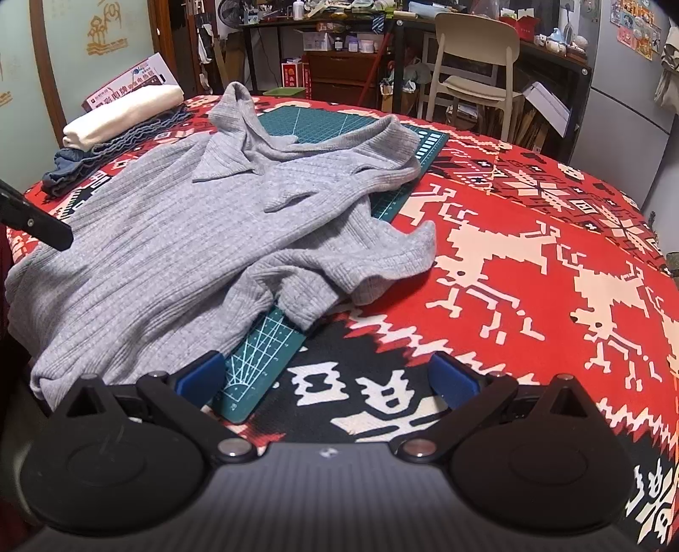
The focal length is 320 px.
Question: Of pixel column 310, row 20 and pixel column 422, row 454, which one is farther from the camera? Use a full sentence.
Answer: Between pixel column 422, row 454 and pixel column 310, row 20, the object deeper in the scene is pixel column 310, row 20.

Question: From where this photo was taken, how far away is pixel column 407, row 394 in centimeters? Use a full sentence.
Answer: Measured from the camera, pixel column 407, row 394 is 14.5 cm away.

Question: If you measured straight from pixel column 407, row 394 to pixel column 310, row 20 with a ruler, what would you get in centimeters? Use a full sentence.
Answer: The straight-line distance between pixel column 407, row 394 and pixel column 310, row 20 is 211.0 cm.

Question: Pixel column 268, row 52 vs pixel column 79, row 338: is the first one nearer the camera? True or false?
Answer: false

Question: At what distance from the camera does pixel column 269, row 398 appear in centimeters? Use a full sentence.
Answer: Pixel column 269, row 398 is at a depth of 14.6 cm.

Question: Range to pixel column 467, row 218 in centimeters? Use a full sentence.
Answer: The camera is separated from pixel column 467, row 218 by 25.3 cm.

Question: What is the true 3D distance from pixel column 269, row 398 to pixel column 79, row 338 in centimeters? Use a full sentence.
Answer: The real-world distance between pixel column 269, row 398 and pixel column 79, row 338 is approximately 14.0 cm.

